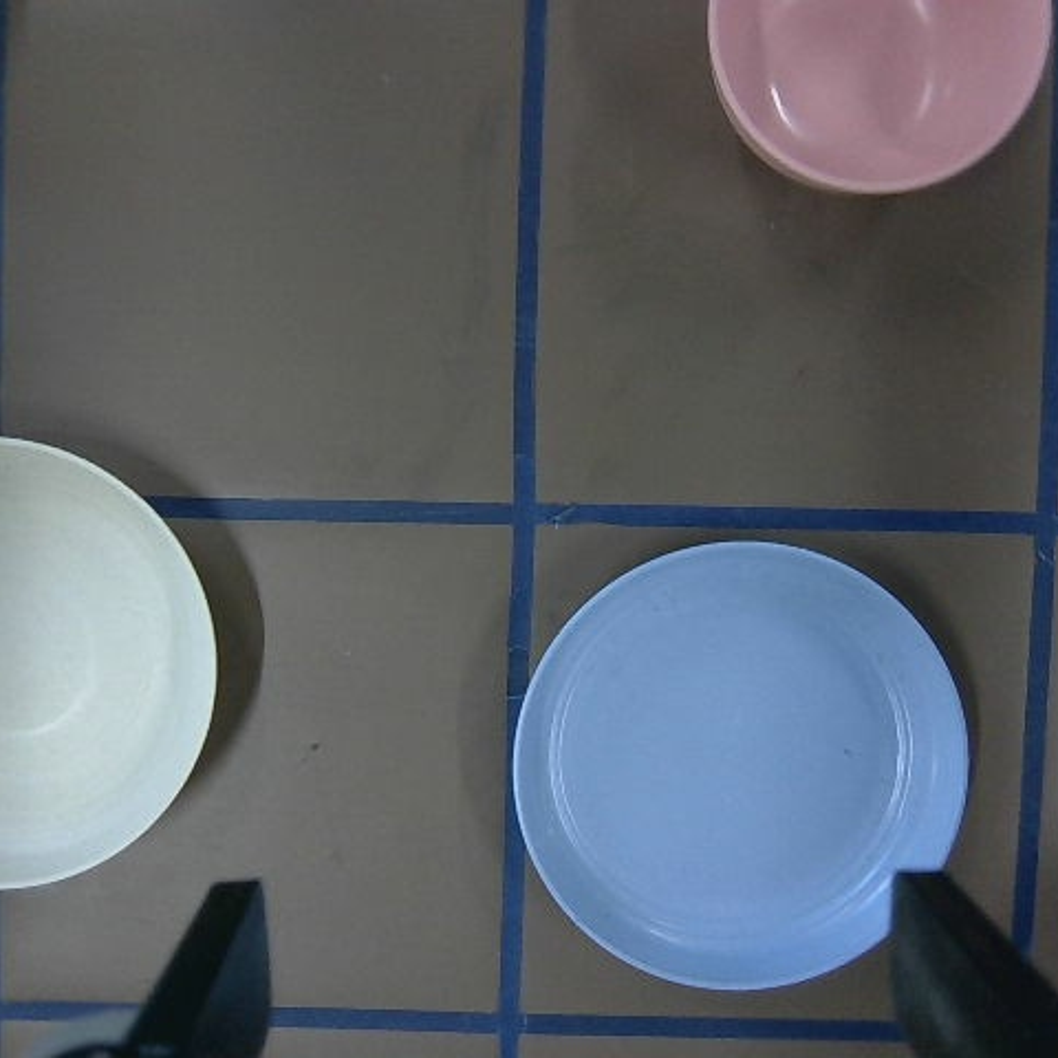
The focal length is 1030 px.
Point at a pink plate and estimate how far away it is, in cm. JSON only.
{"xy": [871, 98], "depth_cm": 46.0}
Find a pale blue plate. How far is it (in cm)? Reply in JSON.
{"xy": [743, 728], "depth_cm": 47.3}
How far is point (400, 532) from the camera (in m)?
0.474
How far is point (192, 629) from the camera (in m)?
0.461
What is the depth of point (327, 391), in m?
0.472
